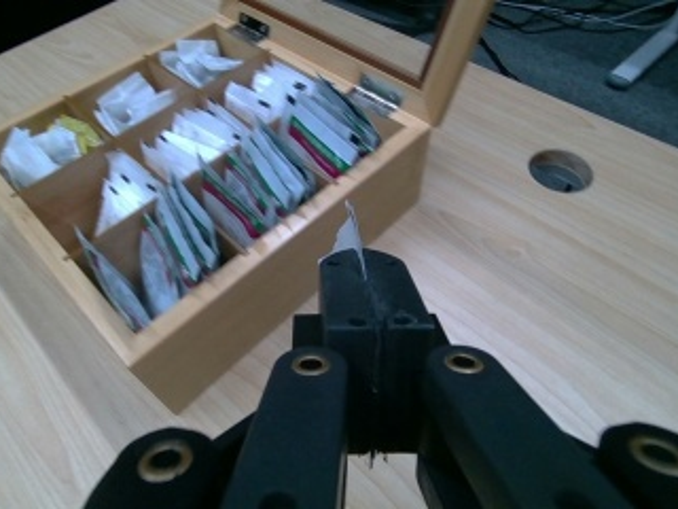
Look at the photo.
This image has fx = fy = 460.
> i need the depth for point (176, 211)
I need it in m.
0.246
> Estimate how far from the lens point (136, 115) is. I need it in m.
0.330
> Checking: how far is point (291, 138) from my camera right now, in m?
0.302
